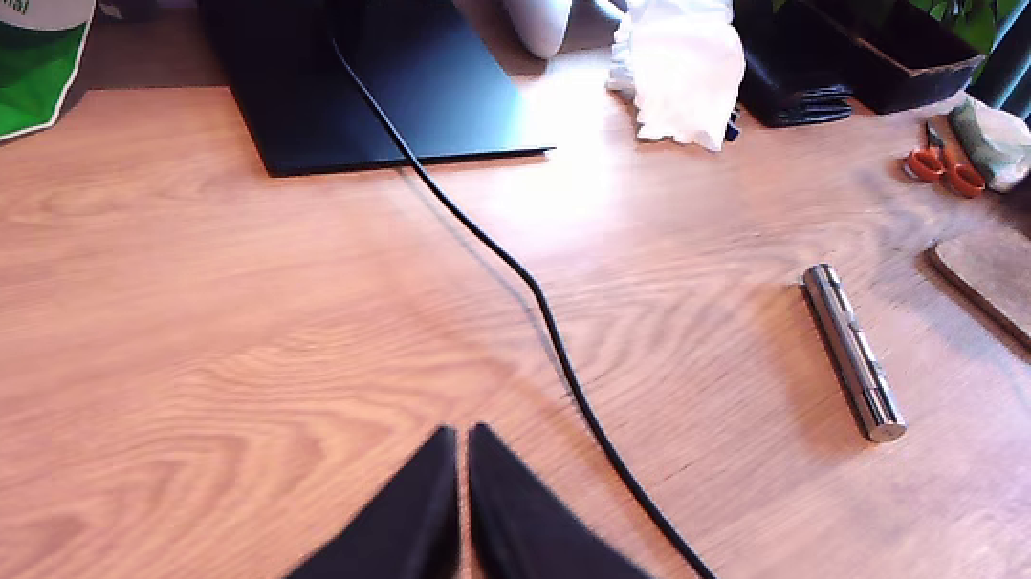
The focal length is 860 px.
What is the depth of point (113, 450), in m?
0.327
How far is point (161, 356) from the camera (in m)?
0.363
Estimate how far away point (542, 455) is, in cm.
37.3
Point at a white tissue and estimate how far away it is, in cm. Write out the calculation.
Location: (676, 56)
Edge pixels: (612, 53), (742, 75)
Apparent span = √((742 - 612)² + (75 - 53)²) = 132 px
True span ≈ 9.0 cm
Depth = focal length · true span / apparent span = 860 · 9.0 / 132 = 58.6 cm
